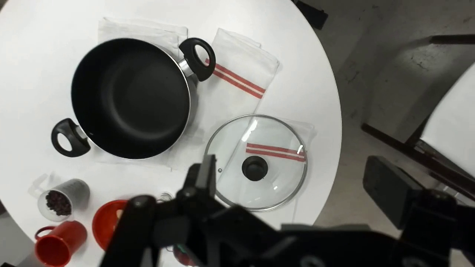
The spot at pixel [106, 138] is 6.5 centimeters above the table.
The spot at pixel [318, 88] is 0.0 centimeters above the table.
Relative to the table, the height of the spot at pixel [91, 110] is 4.8 centimeters.
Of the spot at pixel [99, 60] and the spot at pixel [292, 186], the spot at pixel [99, 60] is higher.
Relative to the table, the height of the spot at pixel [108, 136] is 5.5 centimeters.
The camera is 63.1 centimeters above the table.
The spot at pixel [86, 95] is 5.5 centimeters above the table.
